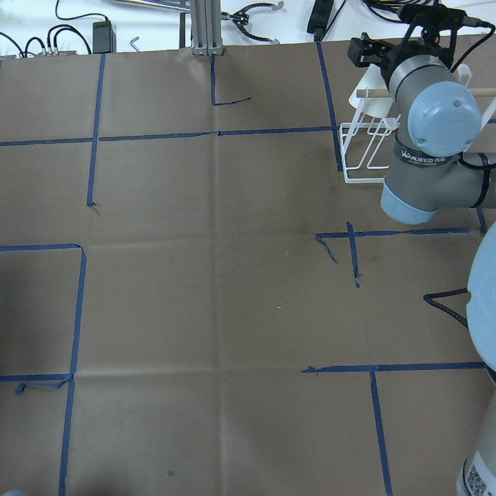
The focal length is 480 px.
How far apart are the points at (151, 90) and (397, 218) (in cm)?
61.1
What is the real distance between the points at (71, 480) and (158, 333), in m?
0.257
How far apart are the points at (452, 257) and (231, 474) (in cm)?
52.7
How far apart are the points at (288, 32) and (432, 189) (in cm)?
73.6
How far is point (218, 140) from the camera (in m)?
0.978
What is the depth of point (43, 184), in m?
0.956
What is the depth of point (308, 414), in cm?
75.3
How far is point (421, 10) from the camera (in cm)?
62.0
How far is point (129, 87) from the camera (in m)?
1.044
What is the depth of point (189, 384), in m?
0.778
